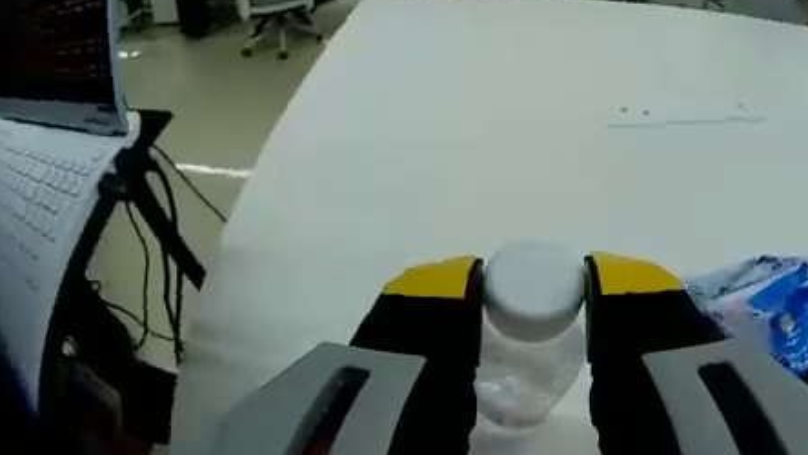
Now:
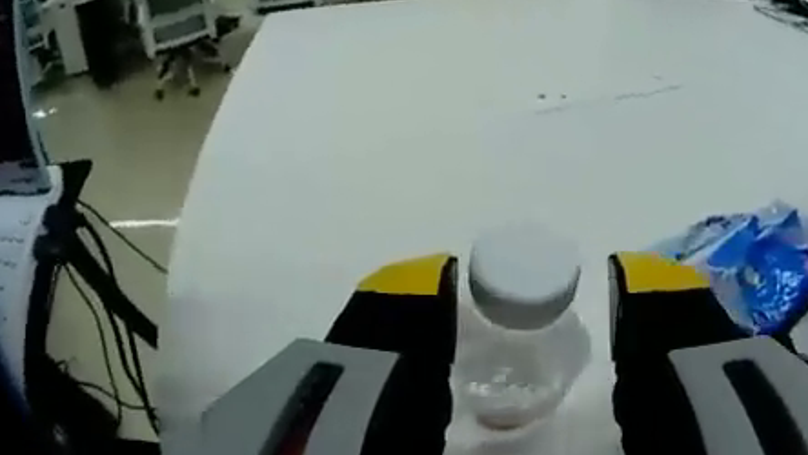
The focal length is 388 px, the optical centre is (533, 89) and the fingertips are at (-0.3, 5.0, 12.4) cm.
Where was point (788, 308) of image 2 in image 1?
out of view
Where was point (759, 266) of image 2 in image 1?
[797, 315]
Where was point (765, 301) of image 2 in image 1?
[793, 350]
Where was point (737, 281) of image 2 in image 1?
[770, 325]
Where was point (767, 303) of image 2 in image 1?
[794, 352]
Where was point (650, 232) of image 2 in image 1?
[701, 261]
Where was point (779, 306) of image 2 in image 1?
[805, 358]
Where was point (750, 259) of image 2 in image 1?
[790, 306]
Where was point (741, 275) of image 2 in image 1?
[776, 320]
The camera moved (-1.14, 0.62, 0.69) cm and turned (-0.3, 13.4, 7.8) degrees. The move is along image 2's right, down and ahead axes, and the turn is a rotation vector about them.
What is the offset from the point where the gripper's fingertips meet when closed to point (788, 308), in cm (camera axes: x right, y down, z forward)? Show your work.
Match in image 1: out of view, so can't triangulate
Estimated depth ≈ 21.5 cm
Right of the camera ≈ 19.7 cm
Down from the camera ≈ 16.8 cm
Offset = (right, down, depth) − fingertips = (19.7, 16.8, 21.5) − (-0.3, 5.0, 12.4) = (20.0, 11.8, 9.1) cm
Between the fingers? no
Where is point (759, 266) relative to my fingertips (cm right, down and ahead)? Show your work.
Match in image 1: (797, 315)
Lens distortion: too large to triangulate
Estimated depth ≈ 25.8 cm
Right of the camera ≈ 18.8 cm
Down from the camera ≈ 14.7 cm
Offset = (right, down, depth) − fingertips = (18.8, 14.7, 25.8) − (-0.3, 5.0, 12.4) = (19.1, 9.7, 13.4) cm
Between the fingers? no
